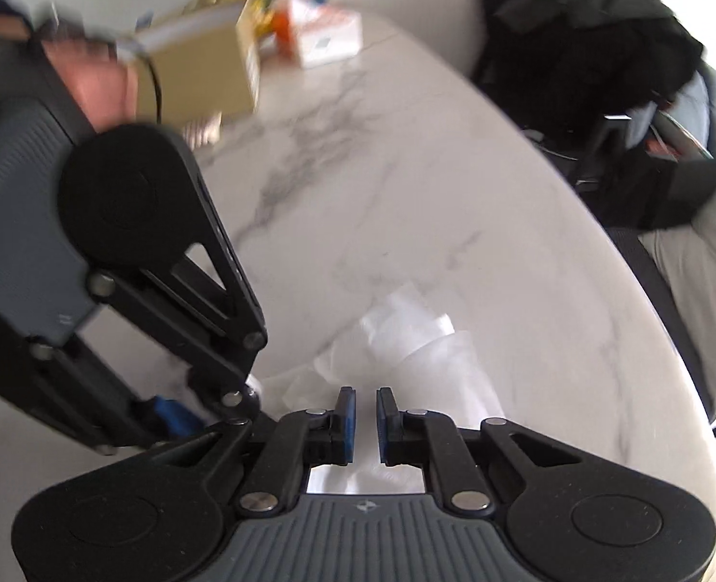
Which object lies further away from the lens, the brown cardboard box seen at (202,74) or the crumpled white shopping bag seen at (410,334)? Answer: brown cardboard box
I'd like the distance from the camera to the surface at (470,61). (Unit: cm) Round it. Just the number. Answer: 94
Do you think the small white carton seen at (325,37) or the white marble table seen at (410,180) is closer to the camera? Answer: white marble table
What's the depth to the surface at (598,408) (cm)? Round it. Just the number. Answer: 18
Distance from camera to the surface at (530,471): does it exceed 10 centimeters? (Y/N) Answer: N
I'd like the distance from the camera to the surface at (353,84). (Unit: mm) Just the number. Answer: 399
